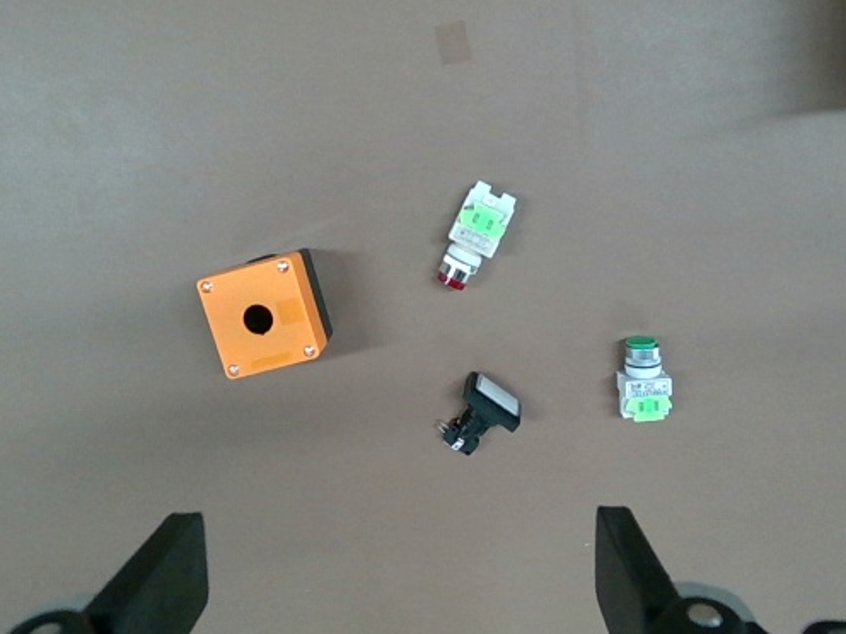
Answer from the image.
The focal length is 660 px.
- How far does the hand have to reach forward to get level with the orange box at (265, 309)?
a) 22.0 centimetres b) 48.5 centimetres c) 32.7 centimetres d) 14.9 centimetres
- c)
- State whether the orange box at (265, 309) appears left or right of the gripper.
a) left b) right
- a)
